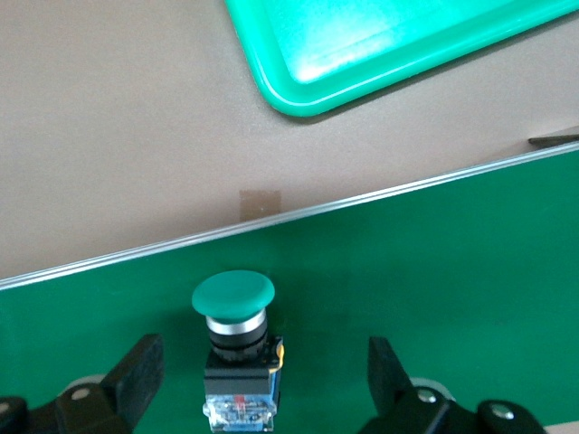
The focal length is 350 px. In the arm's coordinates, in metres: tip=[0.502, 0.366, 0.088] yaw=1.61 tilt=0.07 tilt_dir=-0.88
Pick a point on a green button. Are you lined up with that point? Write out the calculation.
Green button: at (232, 296)
Going straight down, the gripper lands at: (269, 340)
Offset right in the image ≈ -0.017 m
Offset up in the image ≈ 0.023 m
Image right, in the arm's axes = (cos(yaw), sin(yaw)) = (cos(1.61), sin(1.61)) = (-0.039, 0.999)
Image up, in the arm's axes = (-sin(yaw), cos(yaw)) = (-0.999, -0.039)
Move = offset right × image right + offset up × image up = -0.017 × (-0.039, 0.999) + 0.023 × (-0.999, -0.039) = (-0.022, -0.018) m
New position = tip + move = (0.502, 0.366) + (-0.022, -0.018) = (0.480, 0.348) m
Length of the move = √((-0.022)² + (-0.018)²) = 0.028 m
Lined up (within 0.02 m)? 0.028 ≥ 0.02, so no
